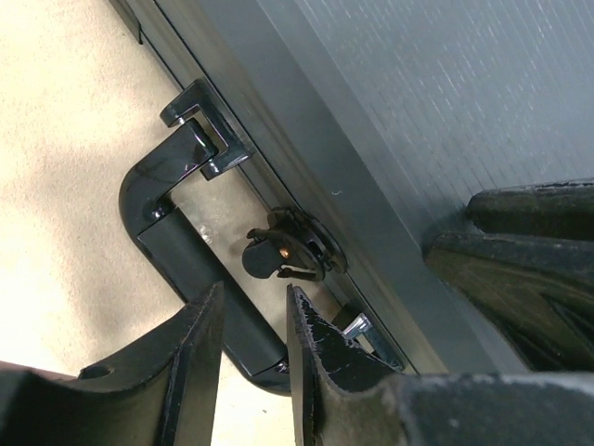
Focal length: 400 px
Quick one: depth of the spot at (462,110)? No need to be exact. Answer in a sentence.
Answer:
The spot at (462,110) appears at a camera distance of 13 cm.
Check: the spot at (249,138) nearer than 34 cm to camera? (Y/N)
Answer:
Y.
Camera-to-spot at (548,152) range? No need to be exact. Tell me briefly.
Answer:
The camera depth at the spot at (548,152) is 14 cm.
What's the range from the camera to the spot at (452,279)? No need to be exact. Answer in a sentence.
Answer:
The camera sees the spot at (452,279) at a depth of 12 cm.
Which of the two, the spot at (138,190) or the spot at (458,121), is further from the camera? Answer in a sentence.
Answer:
Of the two, the spot at (138,190) and the spot at (458,121), the farther is the spot at (138,190).
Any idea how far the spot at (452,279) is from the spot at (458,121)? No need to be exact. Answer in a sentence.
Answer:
As the crow flies, the spot at (452,279) to the spot at (458,121) is 5 cm.
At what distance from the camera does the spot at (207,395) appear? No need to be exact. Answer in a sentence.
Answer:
The camera sees the spot at (207,395) at a depth of 12 cm.
